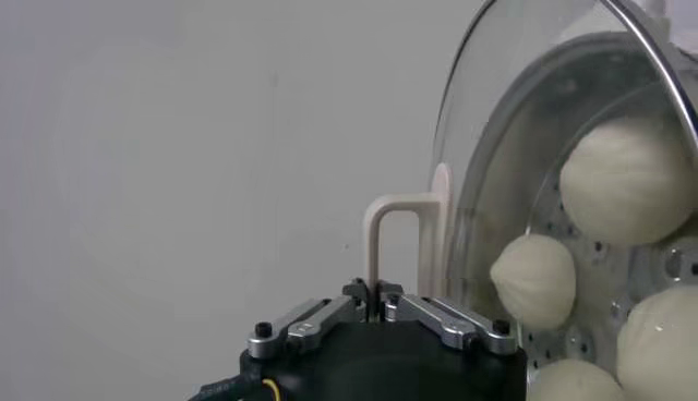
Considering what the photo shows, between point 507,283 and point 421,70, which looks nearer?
point 507,283

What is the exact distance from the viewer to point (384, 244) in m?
0.542

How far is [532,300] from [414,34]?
0.410 metres

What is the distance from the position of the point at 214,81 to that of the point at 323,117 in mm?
167

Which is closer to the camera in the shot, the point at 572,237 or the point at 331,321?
the point at 331,321

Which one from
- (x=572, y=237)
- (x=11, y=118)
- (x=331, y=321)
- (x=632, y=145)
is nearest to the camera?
(x=331, y=321)

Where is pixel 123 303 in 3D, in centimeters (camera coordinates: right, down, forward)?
(-34.6, 15.1, 53.7)

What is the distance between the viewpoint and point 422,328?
0.169 metres

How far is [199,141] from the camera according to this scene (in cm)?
52.4

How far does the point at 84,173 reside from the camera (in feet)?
1.709

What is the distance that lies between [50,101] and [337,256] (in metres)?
0.473

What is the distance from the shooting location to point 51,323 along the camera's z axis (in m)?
0.535

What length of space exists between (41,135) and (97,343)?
319 mm

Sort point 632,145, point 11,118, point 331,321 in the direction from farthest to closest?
point 11,118 > point 632,145 > point 331,321

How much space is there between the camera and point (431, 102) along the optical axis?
0.529m

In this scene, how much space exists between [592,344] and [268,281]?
1.361 feet

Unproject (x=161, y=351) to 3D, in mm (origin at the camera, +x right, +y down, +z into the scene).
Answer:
(-291, 225, 543)

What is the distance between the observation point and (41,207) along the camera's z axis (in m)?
0.522

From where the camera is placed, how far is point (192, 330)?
1.776 ft

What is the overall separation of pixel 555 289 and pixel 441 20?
1.381 ft

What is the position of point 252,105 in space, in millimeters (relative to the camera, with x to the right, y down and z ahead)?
(-146, -144, 523)

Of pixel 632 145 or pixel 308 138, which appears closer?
pixel 632 145

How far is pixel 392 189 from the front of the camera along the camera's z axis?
0.536 meters
